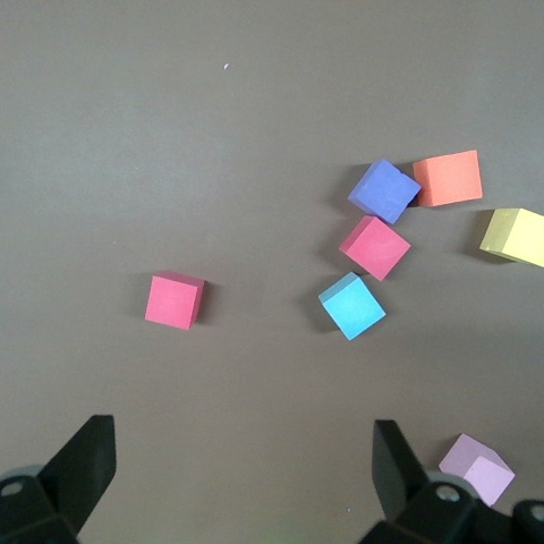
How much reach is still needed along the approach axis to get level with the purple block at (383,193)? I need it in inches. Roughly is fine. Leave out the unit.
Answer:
16
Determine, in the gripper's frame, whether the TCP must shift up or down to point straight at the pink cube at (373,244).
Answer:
up
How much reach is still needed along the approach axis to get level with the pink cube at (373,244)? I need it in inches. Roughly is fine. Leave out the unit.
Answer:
16
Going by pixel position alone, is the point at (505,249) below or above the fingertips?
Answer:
above
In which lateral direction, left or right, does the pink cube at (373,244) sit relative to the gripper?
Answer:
right
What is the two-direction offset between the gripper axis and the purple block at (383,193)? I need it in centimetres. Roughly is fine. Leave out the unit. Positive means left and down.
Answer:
-15, -13
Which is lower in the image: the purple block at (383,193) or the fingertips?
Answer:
the fingertips
